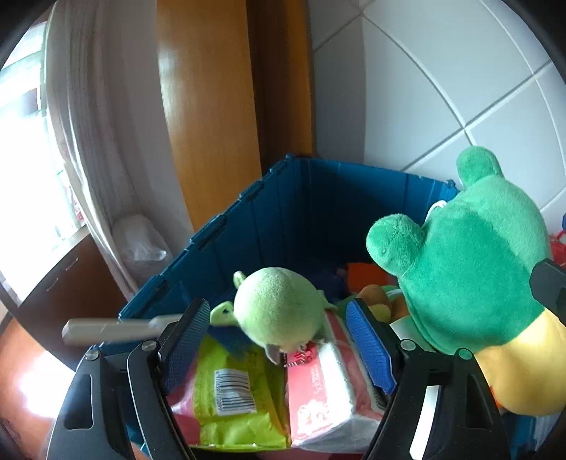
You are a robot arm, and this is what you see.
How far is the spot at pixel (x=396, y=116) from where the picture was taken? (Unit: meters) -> Relative to the camera, the spot at pixel (x=396, y=116) sits at a depth of 0.445 meters.
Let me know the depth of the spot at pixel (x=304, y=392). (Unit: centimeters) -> Along the camera's viewing axis, the spot at pixel (x=304, y=392) is 11.1 centimeters out.
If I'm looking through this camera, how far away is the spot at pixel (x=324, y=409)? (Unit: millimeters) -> Along the camera's viewing axis, the spot at pixel (x=324, y=409) is 91 millimeters out.
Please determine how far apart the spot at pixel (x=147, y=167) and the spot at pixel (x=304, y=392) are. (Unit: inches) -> In the real scene, the spot at pixel (x=147, y=167) and the spot at pixel (x=304, y=392) are separated by 44.2 inches, point to point.
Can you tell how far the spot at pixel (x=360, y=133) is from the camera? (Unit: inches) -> In camera coordinates, the spot at pixel (x=360, y=133) has a depth of 20.2 inches.
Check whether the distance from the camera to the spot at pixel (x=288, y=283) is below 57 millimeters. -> No.
